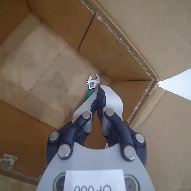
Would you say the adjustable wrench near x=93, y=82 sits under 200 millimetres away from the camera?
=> No.
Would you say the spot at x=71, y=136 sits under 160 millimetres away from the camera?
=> Yes.
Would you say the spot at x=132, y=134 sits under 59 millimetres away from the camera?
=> No.
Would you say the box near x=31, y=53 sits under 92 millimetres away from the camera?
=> No.
